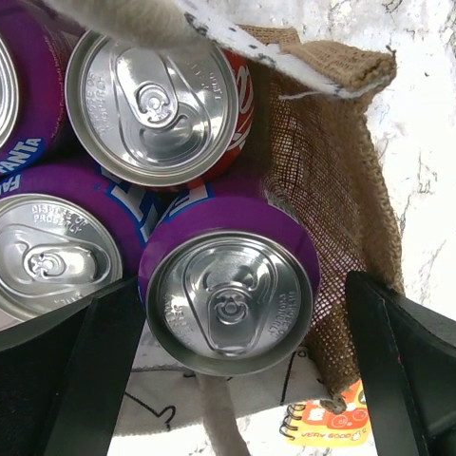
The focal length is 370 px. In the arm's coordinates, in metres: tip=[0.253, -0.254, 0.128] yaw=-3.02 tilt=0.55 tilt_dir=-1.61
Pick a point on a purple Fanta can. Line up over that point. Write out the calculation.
Purple Fanta can: at (230, 275)
Spot straight below the gripper: (246, 279)
Error right in the picture ≈ -0.007 m
Error up in the picture ≈ 0.017 m
Picture right, in the arm's axes = (cos(yaw), sin(yaw)) = (cos(-3.02), sin(-3.02)) = (-0.993, -0.121)
Picture up, in the arm's axes = (-sin(yaw), cos(yaw)) = (0.121, -0.993)
Move = error right * picture right + error up * picture up = -0.007 * (-0.993, -0.121) + 0.017 * (0.121, -0.993) = (0.009, -0.016) m
Goal = tip + move = (0.253, -0.254) + (0.009, -0.016) = (0.262, -0.270) m
Length of the move = sqrt(0.009^2 + (-0.016)^2) = 0.018 m
Lined up to begin with (within 0.02 m)? 0.018 < 0.02, so yes
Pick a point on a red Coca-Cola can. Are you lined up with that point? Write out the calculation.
Red Coca-Cola can: at (162, 118)
Spot straight below the gripper: (246, 279)
Error right in the picture ≈ -0.027 m
Error up in the picture ≈ 0.062 m
Picture right, in the arm's axes = (cos(yaw), sin(yaw)) = (cos(-3.02), sin(-3.02)) = (-0.993, -0.121)
Picture up, in the arm's axes = (-sin(yaw), cos(yaw)) = (0.121, -0.993)
Move = error right * picture right + error up * picture up = -0.027 * (-0.993, -0.121) + 0.062 * (0.121, -0.993) = (0.034, -0.058) m
Goal = tip + move = (0.253, -0.254) + (0.034, -0.058) = (0.287, -0.312) m
Length of the move = sqrt(0.034^2 + (-0.058)^2) = 0.067 m
Lined up (within 0.02 m)? 0.067 >= 0.02, so no
